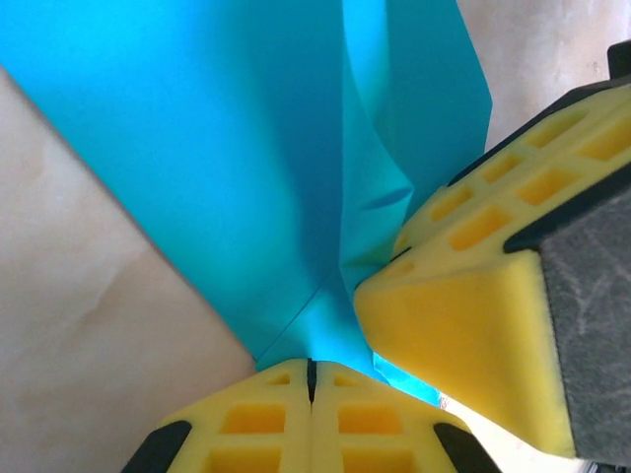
[INFO] viewer distance to the spot at pixel x=553, y=93 (metres): 0.146
[INFO] distance camera to the spot at pixel x=306, y=443 (metres): 0.058
[INFO] the spot at pixel x=119, y=20 distance from viewpoint (metres): 0.063
[INFO] estimated depth of the spot at pixel x=275, y=144 (metres): 0.083
